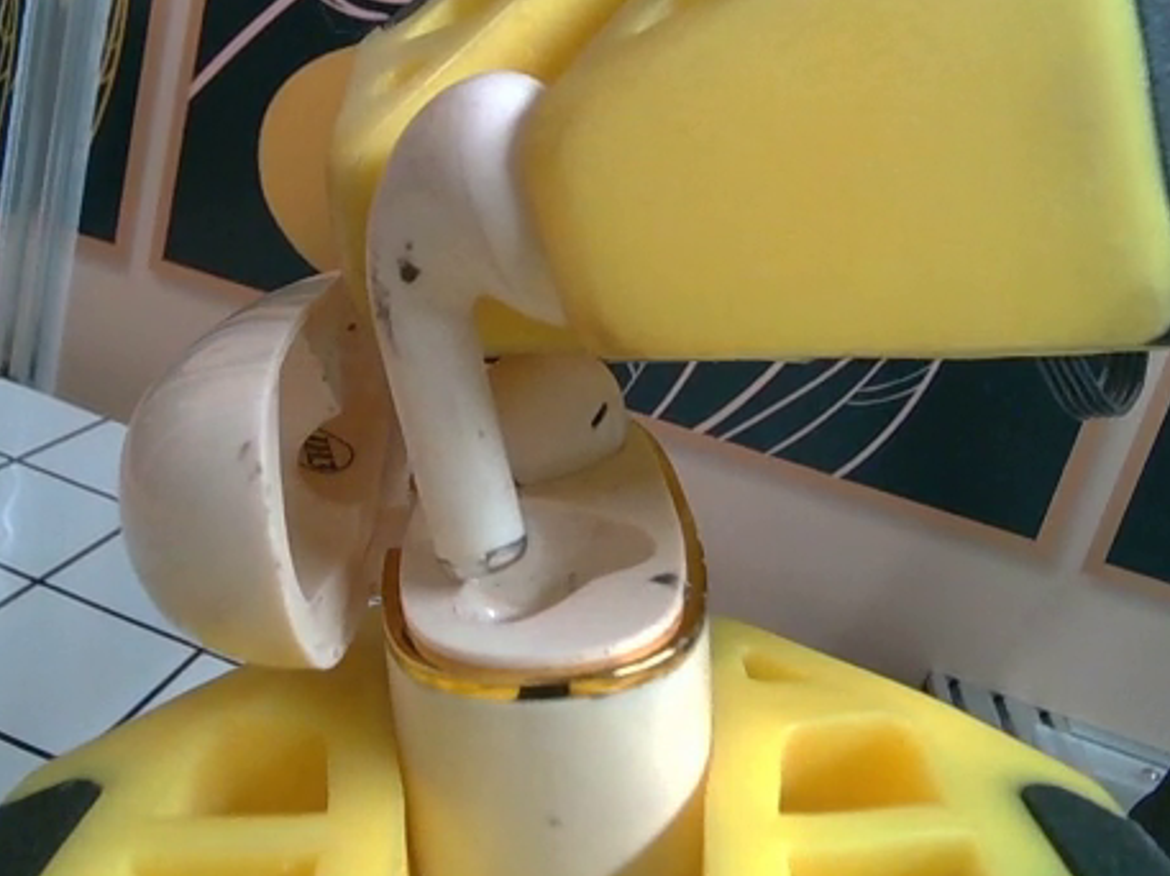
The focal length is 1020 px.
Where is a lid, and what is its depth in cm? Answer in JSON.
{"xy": [264, 472], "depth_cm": 6.0}
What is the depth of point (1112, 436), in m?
0.638
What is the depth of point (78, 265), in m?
0.806
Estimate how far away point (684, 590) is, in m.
0.065
